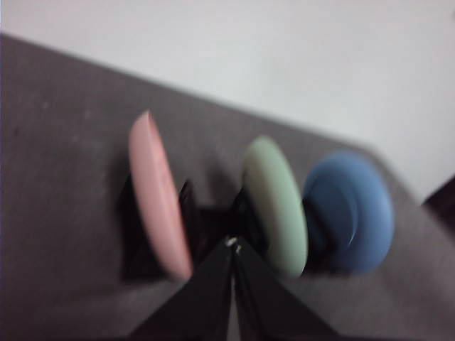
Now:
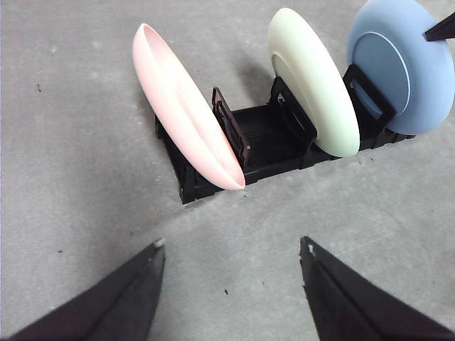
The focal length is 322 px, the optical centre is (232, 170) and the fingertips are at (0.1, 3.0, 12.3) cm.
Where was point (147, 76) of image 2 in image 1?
[140, 153]
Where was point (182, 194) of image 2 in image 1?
[125, 269]
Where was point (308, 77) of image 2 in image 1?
[274, 194]
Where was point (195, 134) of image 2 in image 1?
[166, 212]
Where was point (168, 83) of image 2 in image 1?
[155, 163]
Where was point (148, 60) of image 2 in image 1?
[146, 141]
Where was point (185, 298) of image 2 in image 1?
out of view
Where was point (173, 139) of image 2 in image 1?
[142, 209]
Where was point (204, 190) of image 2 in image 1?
[148, 271]
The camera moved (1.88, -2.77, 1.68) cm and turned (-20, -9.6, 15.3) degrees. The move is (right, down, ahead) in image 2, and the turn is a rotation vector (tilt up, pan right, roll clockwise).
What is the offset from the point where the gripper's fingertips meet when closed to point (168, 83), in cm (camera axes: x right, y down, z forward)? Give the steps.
Same point in image 1: (155, 163)
Lens distortion: small
Corrected for the turn = (155, 163) rotated by (20, 9.6, -15.3) degrees = (193, 63)
Shift in x = 193 − 168 = 25 px
Pixels from centre = 193 − 232 = -39 px
Depth = (focal length × move right − pixels from centre × move ahead) / shift = (322 × 1.88 − (-39) × 1.68) / 25 = (605.36 − (-65.52)) / 25 = 670.88 / 25 = 26.8 cm
Right of the camera = (x − centre x) × depth / focal length = (168 − 232) × 26.8 / 322 = -5.3 cm
Down from the camera = (y − centre y) × depth / focal length = (83 − 170) × 26.8 / 322 = -7.2 cm
From the fingertips = (right, down, depth) − fingertips = (-5.3, -7.2, 26.8) − (0.1, 3.0, 12.3) = (-5.4, -10.2, 14.5) cm
If I closed now, would that point be between the fingertips? no
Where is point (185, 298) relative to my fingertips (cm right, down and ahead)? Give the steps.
Same point in image 1: out of view, so can't triangulate
Estimated depth ≈ 33.9 cm
Right of the camera ≈ -4.9 cm
Down from the camera ≈ 13.3 cm
From the fingertips = (right, down, depth) − fingertips = (-4.9, 13.3, 33.9) − (0.1, 3.0, 12.3) = (-5.0, 10.3, 21.6) cm
If I closed now, would that point be between the fingertips? no
